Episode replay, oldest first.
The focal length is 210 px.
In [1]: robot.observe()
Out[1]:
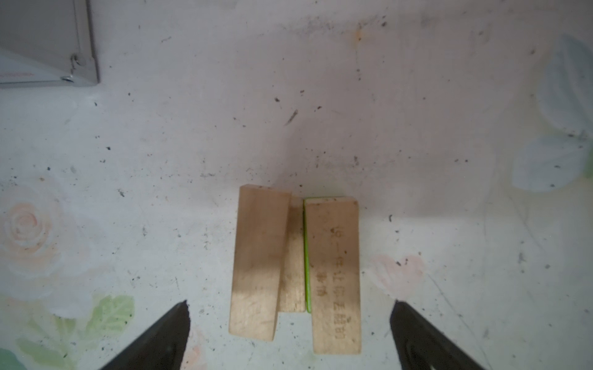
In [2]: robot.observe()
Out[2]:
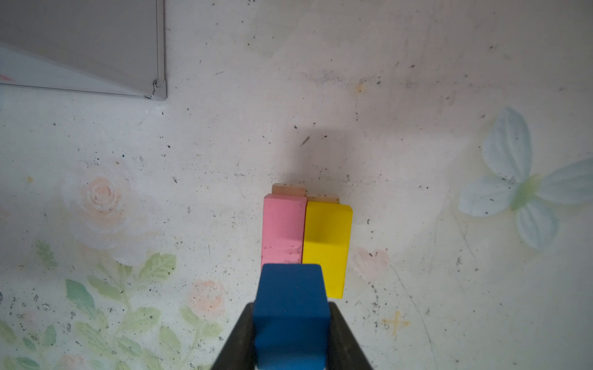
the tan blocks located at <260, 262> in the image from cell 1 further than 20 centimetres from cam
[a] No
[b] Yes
[a]

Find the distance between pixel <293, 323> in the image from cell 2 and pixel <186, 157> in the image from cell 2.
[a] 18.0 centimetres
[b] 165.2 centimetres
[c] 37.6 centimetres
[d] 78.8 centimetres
[a]

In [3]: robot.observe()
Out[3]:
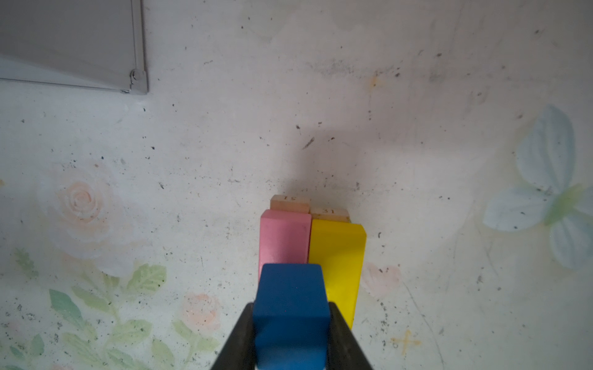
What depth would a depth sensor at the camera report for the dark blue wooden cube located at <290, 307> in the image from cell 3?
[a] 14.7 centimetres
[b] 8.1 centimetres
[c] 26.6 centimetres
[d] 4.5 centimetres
[b]

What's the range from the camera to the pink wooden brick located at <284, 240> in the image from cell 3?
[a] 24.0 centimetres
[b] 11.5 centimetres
[b]

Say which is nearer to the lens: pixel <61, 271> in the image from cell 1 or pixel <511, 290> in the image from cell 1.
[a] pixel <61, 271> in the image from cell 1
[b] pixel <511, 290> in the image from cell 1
[b]

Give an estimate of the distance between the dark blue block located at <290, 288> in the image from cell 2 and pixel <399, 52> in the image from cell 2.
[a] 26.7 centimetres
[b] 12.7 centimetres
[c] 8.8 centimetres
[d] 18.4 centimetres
[d]

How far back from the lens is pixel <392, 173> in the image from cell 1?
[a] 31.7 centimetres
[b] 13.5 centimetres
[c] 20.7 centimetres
[b]

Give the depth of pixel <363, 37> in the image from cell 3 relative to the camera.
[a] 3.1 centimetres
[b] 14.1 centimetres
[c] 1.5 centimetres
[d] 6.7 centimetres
[b]

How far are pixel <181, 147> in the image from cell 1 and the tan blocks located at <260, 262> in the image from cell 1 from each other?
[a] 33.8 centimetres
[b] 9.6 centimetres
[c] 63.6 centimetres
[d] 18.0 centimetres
[b]

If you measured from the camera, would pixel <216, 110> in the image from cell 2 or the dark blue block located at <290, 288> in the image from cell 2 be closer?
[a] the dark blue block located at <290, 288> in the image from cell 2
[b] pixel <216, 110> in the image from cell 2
[a]

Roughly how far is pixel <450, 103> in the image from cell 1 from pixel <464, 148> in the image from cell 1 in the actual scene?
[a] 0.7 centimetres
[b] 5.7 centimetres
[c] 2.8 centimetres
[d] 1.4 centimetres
[c]

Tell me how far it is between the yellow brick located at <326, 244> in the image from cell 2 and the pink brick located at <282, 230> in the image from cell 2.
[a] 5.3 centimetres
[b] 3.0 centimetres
[b]

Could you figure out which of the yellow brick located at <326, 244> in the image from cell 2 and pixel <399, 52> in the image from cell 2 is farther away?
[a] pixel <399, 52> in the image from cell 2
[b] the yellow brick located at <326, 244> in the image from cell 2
[a]

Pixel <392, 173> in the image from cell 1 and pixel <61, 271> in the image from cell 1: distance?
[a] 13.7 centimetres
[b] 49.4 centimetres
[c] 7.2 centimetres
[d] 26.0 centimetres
[d]

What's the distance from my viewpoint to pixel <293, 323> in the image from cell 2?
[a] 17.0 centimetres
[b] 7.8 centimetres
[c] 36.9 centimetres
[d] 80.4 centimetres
[b]

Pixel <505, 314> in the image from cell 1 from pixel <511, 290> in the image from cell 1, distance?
1.6 centimetres

